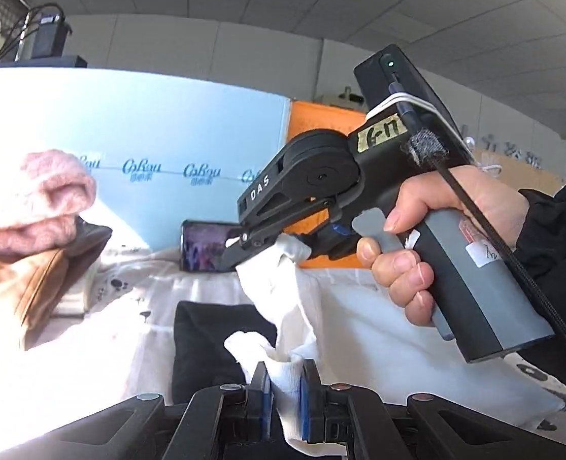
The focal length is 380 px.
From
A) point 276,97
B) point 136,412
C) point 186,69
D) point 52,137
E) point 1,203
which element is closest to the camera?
point 136,412

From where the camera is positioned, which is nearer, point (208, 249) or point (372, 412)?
point (372, 412)

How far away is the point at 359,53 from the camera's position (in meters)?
4.076

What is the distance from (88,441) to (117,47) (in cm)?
448.2

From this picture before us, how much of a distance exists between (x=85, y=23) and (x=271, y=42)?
7.133 feet

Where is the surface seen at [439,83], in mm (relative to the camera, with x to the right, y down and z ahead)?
(1974, -1937, 4322)

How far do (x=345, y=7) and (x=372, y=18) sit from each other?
1.039 feet

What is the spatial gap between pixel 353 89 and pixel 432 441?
441.7cm

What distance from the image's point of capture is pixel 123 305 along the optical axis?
1.063 feet

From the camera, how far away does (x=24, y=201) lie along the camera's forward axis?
252mm

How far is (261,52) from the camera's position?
394.1cm

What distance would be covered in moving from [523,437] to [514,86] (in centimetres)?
510.9

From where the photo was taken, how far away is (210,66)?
12.642ft

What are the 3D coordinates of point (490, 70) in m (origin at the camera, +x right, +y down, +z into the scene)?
(2.400, -1.960, 3.725)

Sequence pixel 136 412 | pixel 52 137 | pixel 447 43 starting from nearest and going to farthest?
pixel 136 412 < pixel 52 137 < pixel 447 43

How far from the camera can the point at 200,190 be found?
0.519 metres

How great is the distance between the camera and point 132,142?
47.1 cm

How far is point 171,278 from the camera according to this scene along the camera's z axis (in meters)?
0.419

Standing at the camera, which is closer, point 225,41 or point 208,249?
point 208,249

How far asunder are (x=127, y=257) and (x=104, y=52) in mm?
4130

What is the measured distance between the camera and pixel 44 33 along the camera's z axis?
44.2 centimetres

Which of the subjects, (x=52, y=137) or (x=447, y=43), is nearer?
(x=52, y=137)

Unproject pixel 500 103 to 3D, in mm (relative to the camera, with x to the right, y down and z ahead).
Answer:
(3024, -1879, 4530)
